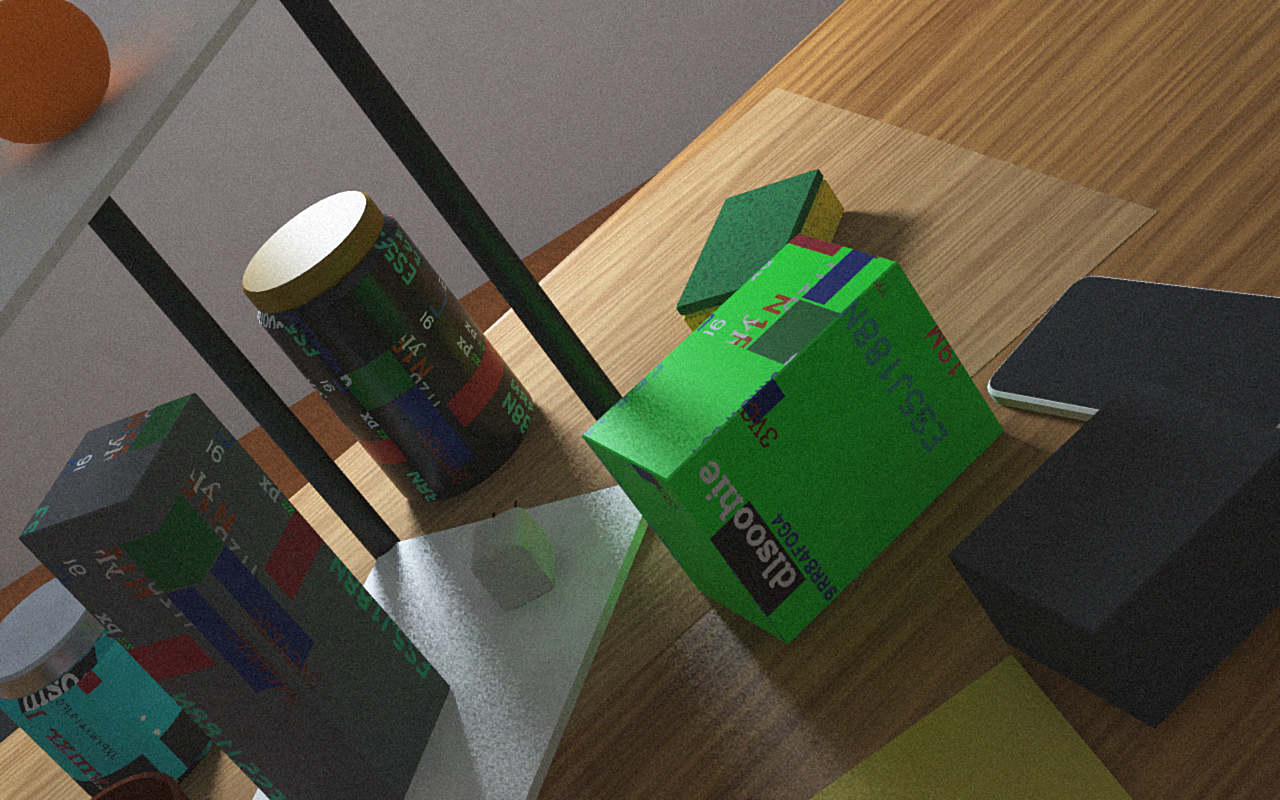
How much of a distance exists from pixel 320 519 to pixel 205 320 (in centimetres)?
19.2

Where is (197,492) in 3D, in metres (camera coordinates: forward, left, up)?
(0.899, 0.182, -0.038)

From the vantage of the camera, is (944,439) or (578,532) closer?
(944,439)

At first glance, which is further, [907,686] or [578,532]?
[578,532]

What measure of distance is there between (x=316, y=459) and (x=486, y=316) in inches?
94.76

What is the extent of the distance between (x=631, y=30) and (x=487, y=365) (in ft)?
7.754

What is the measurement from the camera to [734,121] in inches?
51.67

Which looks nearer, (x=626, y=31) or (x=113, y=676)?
(x=113, y=676)

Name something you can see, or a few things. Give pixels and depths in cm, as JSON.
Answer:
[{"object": "box", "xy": [238, 607], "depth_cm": 90.1}]

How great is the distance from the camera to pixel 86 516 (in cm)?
87.9

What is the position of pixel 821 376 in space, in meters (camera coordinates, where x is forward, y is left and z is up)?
(0.874, -0.073, 0.009)

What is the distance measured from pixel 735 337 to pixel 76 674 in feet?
1.227

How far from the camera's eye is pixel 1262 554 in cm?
75.0

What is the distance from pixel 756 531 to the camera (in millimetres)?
876

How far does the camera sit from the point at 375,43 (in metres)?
3.386

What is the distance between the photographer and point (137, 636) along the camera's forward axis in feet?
3.034

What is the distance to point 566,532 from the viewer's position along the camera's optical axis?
105.0 centimetres

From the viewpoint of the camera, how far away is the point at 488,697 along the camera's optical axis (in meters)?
0.980
